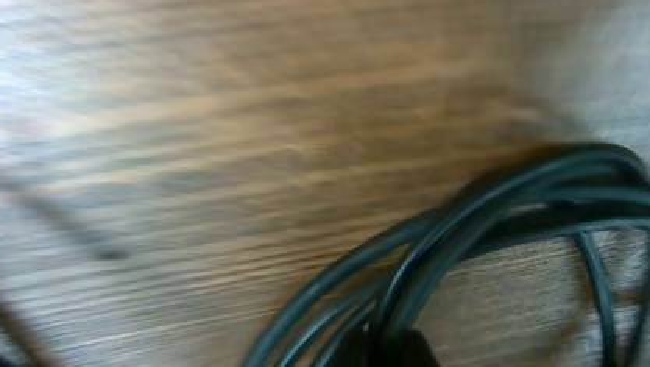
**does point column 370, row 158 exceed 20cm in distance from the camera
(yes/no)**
No.

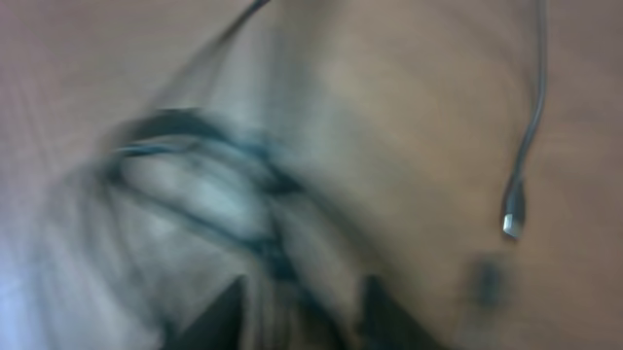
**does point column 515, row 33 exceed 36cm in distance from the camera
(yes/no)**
No.

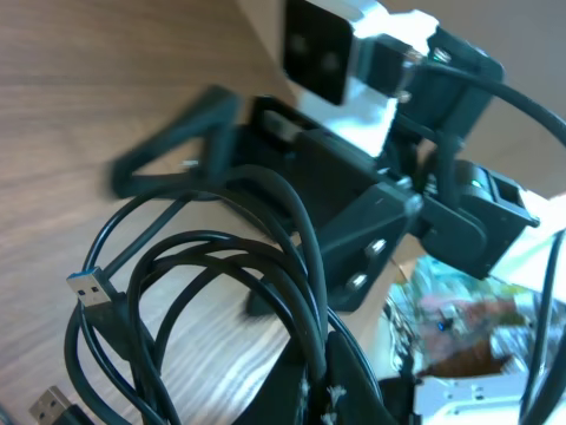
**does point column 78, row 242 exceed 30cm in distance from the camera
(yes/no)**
Yes.

